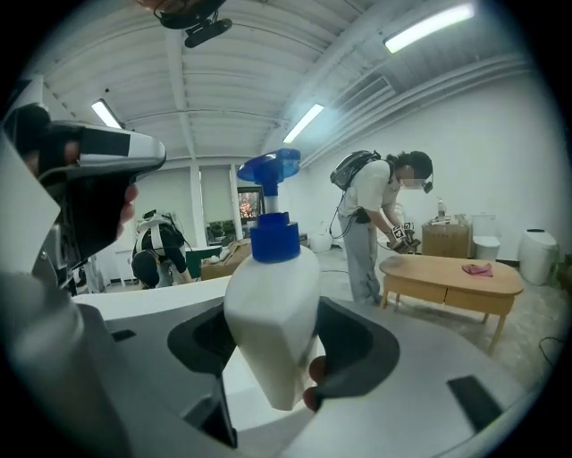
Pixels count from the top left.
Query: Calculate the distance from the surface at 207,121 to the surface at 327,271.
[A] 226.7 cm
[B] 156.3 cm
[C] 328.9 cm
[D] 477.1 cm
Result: C
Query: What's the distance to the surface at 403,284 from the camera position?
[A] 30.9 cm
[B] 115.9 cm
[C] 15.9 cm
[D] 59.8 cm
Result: D
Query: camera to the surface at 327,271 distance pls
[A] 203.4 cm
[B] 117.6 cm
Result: A
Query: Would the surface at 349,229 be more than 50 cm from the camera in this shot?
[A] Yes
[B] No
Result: A
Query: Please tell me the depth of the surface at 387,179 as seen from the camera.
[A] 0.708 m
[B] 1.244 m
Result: A
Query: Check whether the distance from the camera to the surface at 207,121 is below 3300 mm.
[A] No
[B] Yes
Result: B
